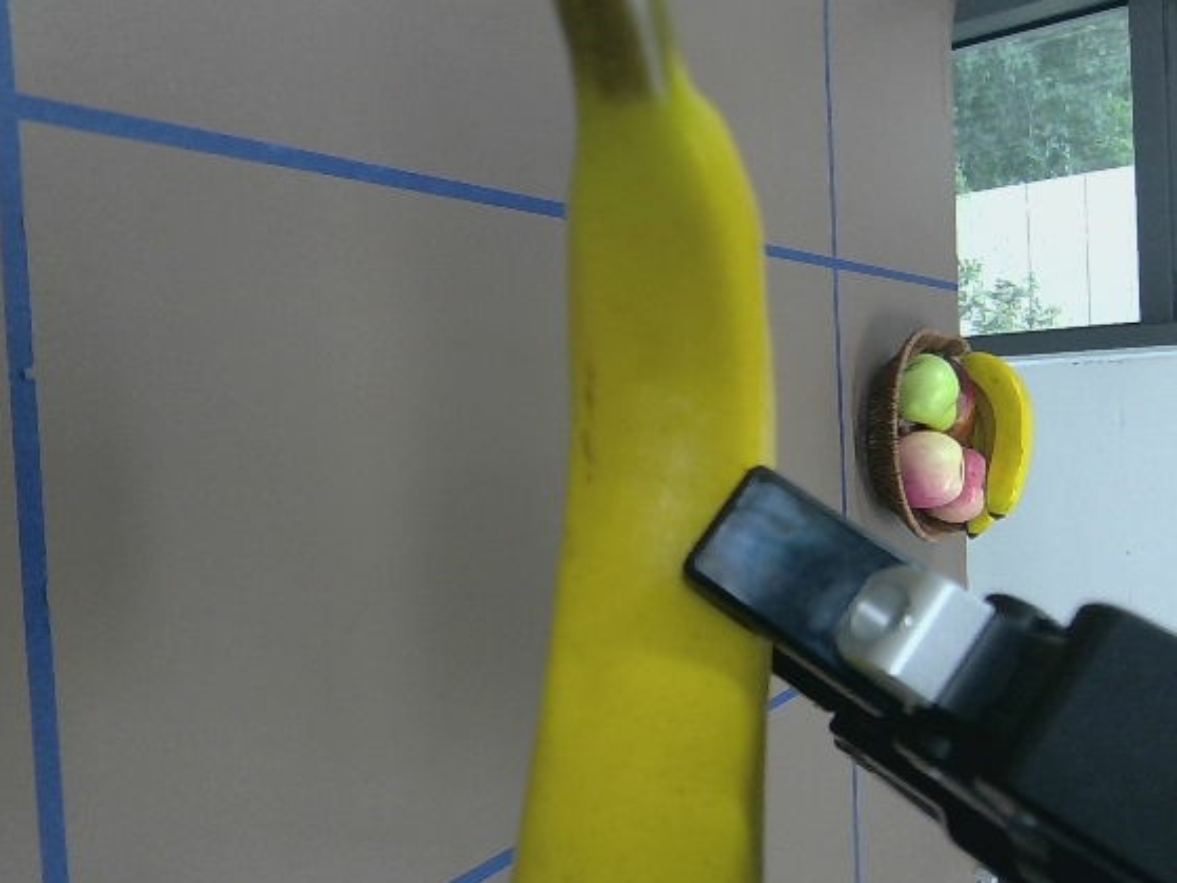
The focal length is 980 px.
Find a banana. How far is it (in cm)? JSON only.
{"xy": [1001, 401], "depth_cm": 107.8}
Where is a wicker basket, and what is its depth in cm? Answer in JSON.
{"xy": [885, 422], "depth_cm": 100.3}
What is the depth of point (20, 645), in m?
0.377
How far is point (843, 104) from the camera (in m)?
0.982
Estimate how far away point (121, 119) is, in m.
0.408
